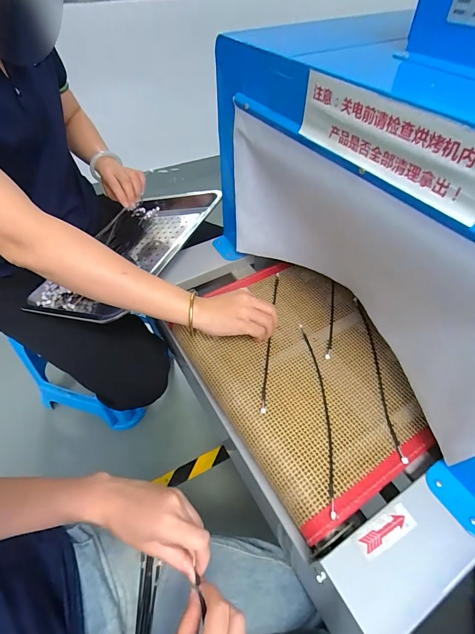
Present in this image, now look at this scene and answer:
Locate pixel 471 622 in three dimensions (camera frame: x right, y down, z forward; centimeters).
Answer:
(53.1, 69.3, 74.8)

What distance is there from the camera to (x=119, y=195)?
683 millimetres

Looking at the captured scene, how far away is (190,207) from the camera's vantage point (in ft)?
2.466

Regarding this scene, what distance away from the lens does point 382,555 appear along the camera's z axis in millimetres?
345

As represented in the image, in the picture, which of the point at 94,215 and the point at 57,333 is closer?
the point at 57,333

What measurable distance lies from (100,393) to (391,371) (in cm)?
52.7

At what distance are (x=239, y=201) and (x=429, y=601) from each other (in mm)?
570

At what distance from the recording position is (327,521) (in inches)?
14.59

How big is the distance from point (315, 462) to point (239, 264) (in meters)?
0.385

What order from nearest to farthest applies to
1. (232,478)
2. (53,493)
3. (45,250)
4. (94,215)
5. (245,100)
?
(53,493) → (45,250) → (245,100) → (94,215) → (232,478)

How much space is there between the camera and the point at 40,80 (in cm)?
63.8

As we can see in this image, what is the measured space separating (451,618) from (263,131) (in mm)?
1103

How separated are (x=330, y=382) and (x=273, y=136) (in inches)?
13.51

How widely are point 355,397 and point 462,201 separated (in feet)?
0.966

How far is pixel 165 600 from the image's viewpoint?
1.293ft

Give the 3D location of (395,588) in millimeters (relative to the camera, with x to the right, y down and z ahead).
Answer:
(157, 269, 327)

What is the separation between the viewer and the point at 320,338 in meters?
0.536

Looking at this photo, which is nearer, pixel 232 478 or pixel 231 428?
pixel 231 428

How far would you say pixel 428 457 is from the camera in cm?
42.1

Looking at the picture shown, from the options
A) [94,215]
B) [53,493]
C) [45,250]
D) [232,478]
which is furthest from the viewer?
[232,478]

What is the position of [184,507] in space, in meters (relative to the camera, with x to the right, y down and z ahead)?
(-0.052, 0.187, 0.324)

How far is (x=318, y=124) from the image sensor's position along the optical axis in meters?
0.352

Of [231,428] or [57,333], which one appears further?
[57,333]
